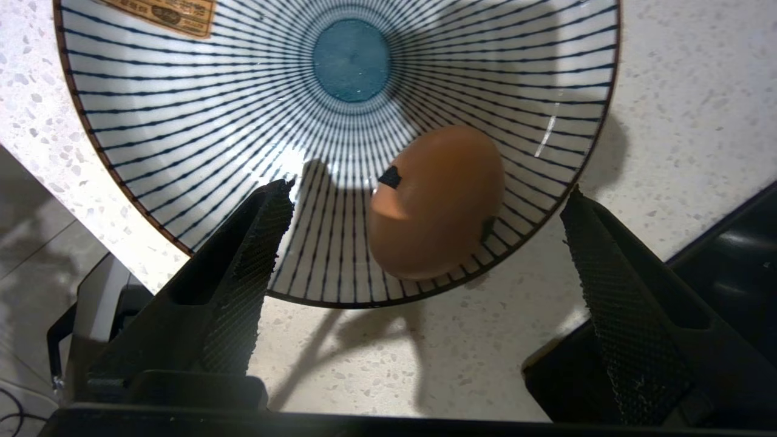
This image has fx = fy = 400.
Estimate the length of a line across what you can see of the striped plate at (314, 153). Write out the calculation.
True size ≈ 16.5 cm
Opposite edges: (99, 153), (589, 153)
Apparent size = 589 - 99 = 490 px
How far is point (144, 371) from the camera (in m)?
0.061
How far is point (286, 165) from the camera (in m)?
0.155
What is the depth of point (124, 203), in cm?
16.1
